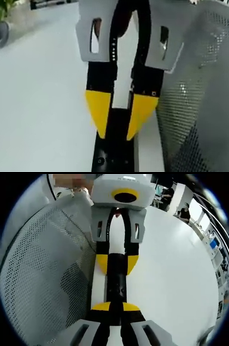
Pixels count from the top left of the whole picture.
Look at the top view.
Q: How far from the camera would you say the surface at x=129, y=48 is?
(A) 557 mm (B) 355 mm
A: B
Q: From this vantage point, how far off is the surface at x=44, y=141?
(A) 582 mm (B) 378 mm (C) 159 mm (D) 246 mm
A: C
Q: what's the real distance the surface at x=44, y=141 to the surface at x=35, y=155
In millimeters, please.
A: 20 mm
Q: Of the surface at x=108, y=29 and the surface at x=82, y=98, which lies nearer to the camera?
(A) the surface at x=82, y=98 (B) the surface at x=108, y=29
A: B
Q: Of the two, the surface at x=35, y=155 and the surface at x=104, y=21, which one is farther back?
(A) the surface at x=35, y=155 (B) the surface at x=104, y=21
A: A
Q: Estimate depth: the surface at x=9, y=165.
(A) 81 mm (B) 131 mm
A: B
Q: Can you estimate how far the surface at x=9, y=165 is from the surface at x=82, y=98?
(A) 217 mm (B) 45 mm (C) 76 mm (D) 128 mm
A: D
